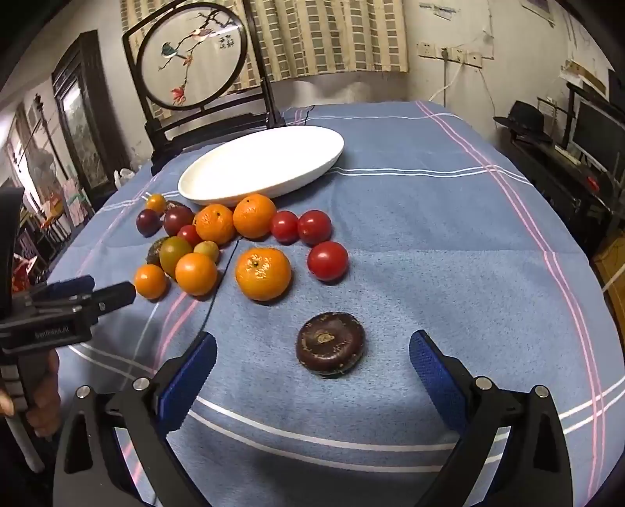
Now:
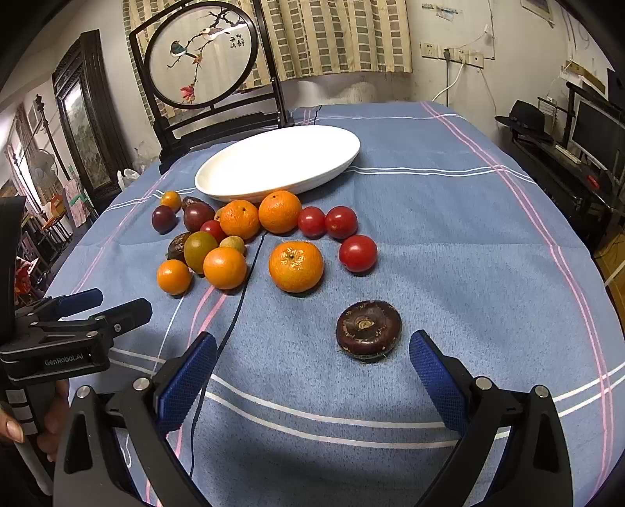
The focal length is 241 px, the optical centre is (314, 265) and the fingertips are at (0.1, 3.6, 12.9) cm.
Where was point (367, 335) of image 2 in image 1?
[324, 351]
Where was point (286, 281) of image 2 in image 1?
[250, 289]
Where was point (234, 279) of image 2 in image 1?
[204, 285]
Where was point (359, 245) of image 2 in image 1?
[327, 252]
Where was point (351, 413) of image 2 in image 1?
[307, 429]
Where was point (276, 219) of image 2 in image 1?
[248, 224]
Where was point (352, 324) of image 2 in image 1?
[311, 338]
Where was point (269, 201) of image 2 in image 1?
[243, 206]
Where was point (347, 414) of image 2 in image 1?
[303, 430]
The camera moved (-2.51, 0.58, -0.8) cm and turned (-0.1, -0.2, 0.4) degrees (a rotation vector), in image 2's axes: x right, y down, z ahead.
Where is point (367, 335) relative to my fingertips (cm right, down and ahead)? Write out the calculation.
Match in image 1: (324, 351)
Lens distortion: small
Without the rotation = (324, 351) rotated by (0.1, 0.2, -0.4) degrees = (325, 350)
Disparity in x = 325 - 367 = -42 px
Pixels from centre = 325 - 314 = 11 px
Depth = (focal length * move right - pixels from centre * move ahead) / disparity = (241 * (-2.51) - 11 * (-0.8)) / (-42) = (-604.91 - (-8.8)) / (-42) = -596.11 / (-42) = 14.2 cm
Right of the camera ≈ 3.3 cm
Down from the camera ≈ 4.4 cm
Offset = (right, down, depth) - fingertips = (3.3, 4.4, 14.2) - (0.1, 3.6, 12.9) = (3.2, 0.8, 1.3) cm
Is that point where the fingertips would close? maybe
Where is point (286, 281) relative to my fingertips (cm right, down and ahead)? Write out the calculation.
Match in image 1: (250, 289)
Lens distortion: small
Without the rotation = (250, 289) rotated by (0.1, 0.2, -0.4) degrees = (251, 289)
Disparity in x = 251 - 286 = -35 px
Pixels from centre = 251 - 314 = -63 px
Depth = (focal length * move right - pixels from centre * move ahead) / disparity = (241 * (-2.51) - (-63) * (-0.8)) / (-35) = (-604.91 - 50.4) / (-35) = -655.31 / (-35) = 18.7 cm
Right of the camera = (x - centre x) * depth / focal length = (286 - 314) * 18.7 / 241 = -2.2 cm
Down from the camera = (y - centre y) * depth / focal length = (281 - 265) * 18.7 / 241 = 1.2 cm
Offset = (right, down, depth) - fingertips = (-2.2, 1.2, 18.7) - (0.1, 3.6, 12.9) = (-2.3, -2.4, 5.8) cm
Is that point where the fingertips would close? no
